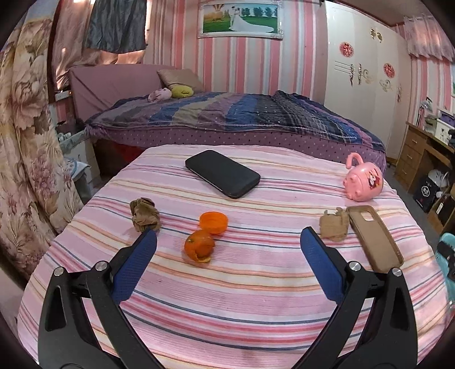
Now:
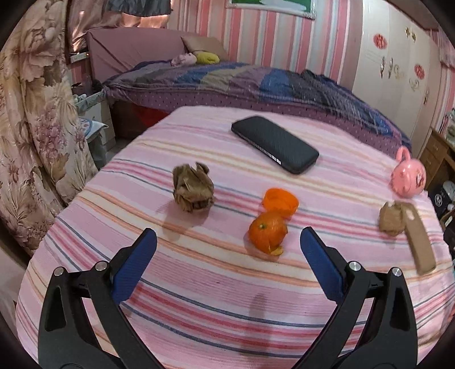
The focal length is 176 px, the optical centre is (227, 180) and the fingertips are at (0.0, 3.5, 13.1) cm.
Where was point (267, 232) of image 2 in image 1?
[194, 245]
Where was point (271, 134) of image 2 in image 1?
[216, 166]
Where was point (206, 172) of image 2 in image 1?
[151, 203]
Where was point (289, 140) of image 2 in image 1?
[232, 169]
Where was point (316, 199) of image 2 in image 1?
[251, 217]
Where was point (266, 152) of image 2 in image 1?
[210, 182]
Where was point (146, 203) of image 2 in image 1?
[116, 228]
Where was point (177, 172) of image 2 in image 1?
[133, 205]
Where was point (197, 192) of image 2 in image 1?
[143, 218]
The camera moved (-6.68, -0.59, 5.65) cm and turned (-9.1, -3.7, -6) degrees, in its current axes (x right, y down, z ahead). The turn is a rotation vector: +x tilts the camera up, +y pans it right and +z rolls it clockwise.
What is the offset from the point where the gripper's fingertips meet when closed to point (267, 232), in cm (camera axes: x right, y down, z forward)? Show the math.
Match in image 1: (194, 245)
Lens distortion: too large to triangulate
Depth ≈ 14.8 cm
Right of the camera ≈ 3.6 cm
Down from the camera ≈ 4.5 cm
From the fingertips = (right, down, depth) − fingertips = (3.6, 4.5, 14.8) − (0.0, 3.5, 13.1) = (3.6, 1.0, 1.7) cm
Is that point where the fingertips would close? maybe
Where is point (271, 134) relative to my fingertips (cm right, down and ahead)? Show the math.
Match in image 1: (216, 166)
Lens distortion: small
Corrected for the turn = (216, 166) rotated by (9.1, 3.7, 6) degrees = (230, 137)
Disparity in x = 230 − 271 = -41 px
Pixels from centre = 230 − 227 = 3 px
Depth = (focal length × move right − pixels from centre × move ahead) / disparity = (176 × (-6.68) − 3 × 5.65) / (-41) = (-1175.68 − 16.95) / (-41) = -1192.63 / (-41) = 29.1 cm
Right of the camera ≈ 7.5 cm
Down from the camera ≈ -8.1 cm
From the fingertips = (right, down, depth) − fingertips = (7.5, -8.1, 29.1) − (0.0, 3.5, 13.1) = (7.5, -11.6, 16.0) cm
Is that point where the fingertips would close? no
